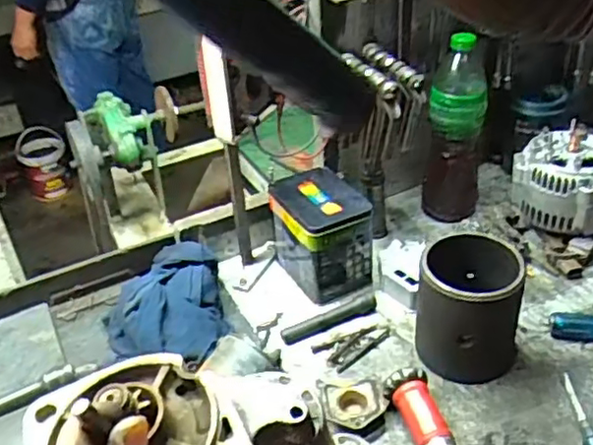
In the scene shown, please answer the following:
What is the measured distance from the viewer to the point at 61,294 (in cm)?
93.7

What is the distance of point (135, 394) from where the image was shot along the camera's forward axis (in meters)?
0.340

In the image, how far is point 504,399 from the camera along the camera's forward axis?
73.2 cm

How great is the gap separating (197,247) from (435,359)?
0.361 m

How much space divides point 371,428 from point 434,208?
413 mm

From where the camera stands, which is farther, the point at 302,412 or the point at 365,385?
the point at 365,385

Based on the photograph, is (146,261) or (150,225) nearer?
(146,261)

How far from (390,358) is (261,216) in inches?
11.73

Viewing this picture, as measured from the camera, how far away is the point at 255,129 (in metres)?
0.738

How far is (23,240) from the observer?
8.189 ft

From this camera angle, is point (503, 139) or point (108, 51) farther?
point (108, 51)

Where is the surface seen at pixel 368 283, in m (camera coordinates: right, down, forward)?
(0.098, 0.082, 0.894)

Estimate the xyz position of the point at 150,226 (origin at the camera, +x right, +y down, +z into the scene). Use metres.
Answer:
(-0.275, 0.008, 1.241)

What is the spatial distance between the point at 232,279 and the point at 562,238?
0.462m

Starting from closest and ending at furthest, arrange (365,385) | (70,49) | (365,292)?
(365,385) < (365,292) < (70,49)

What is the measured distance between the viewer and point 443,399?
2.397 ft

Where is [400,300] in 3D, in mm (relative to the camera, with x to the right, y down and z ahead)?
(134, 100, 842)

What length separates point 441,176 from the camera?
97.4cm

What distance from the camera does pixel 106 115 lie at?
1.158 metres

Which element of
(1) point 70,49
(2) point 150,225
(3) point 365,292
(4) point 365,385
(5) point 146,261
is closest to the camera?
(4) point 365,385

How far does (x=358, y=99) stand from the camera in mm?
381

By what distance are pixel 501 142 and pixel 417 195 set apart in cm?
17.7

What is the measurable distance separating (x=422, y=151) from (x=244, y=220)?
30.3cm
